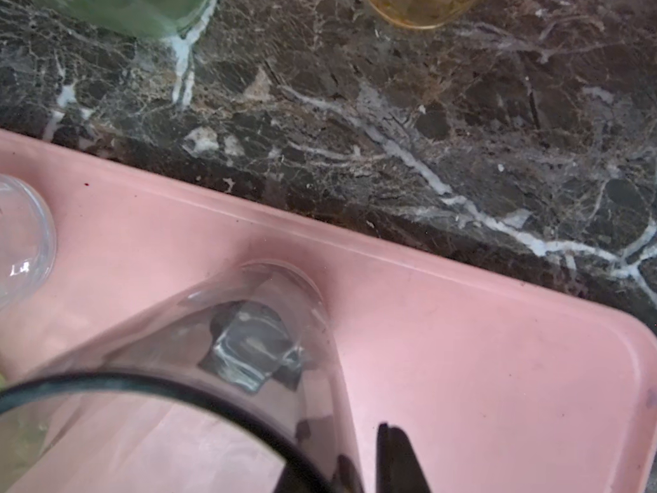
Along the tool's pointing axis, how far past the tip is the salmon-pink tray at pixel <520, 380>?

8.9 centimeters

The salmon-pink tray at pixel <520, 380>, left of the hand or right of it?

right

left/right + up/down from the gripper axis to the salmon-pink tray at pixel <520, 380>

8.6 centimeters right, 7.7 centimeters down

